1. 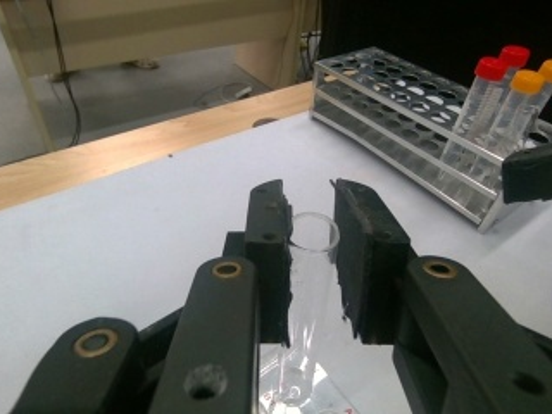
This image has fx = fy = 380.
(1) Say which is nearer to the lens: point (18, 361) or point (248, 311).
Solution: point (248, 311)
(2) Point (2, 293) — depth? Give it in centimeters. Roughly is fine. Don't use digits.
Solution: twenty-six centimetres
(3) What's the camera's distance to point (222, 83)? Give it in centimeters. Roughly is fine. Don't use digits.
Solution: two hundred sixteen centimetres
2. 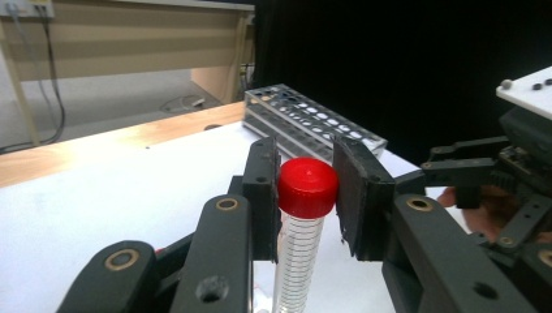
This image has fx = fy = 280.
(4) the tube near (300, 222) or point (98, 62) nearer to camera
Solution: the tube near (300, 222)
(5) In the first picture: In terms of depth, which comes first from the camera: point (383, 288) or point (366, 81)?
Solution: point (383, 288)
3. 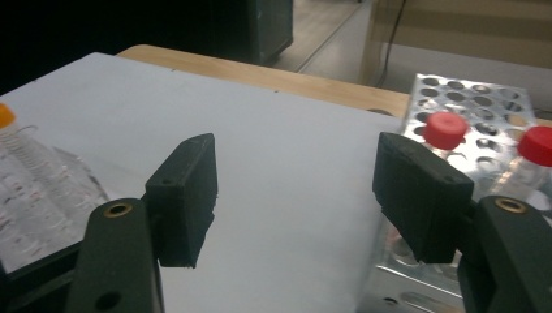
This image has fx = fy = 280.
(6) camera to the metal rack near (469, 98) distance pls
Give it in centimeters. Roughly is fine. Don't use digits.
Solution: twenty-seven centimetres
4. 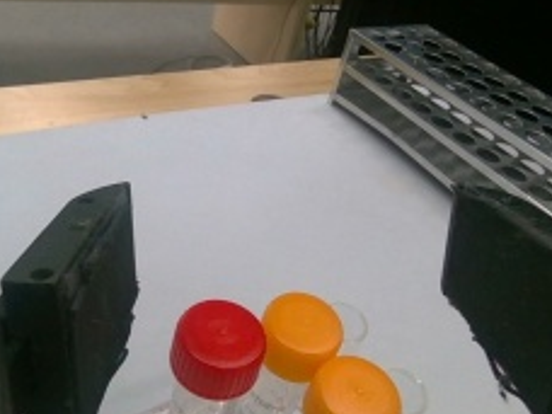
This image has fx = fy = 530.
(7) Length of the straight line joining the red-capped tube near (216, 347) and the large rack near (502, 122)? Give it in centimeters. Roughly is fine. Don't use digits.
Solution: thirty-four centimetres
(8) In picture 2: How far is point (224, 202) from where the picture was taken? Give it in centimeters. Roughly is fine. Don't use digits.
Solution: seven centimetres
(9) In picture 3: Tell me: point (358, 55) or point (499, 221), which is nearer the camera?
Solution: point (499, 221)
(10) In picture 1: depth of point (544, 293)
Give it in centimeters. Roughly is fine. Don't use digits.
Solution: thirty centimetres
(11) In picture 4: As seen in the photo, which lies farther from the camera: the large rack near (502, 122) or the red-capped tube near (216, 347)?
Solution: the large rack
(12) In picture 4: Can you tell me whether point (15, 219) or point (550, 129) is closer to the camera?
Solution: point (15, 219)
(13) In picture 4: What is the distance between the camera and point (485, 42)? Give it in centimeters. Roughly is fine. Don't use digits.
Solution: one hundred twenty-seven centimetres
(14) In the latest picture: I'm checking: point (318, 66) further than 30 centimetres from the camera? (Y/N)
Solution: Y
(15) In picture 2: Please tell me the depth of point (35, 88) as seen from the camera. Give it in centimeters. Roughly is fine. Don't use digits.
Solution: one hundred thirty centimetres
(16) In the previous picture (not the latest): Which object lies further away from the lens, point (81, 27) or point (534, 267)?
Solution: point (81, 27)
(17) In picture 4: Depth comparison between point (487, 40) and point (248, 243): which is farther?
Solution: point (487, 40)
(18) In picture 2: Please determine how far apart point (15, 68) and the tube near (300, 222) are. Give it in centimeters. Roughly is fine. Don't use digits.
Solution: one hundred fifty-eight centimetres
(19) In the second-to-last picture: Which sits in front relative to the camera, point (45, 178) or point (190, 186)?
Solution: point (190, 186)
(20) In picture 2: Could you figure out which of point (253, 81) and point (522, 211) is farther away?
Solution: point (253, 81)
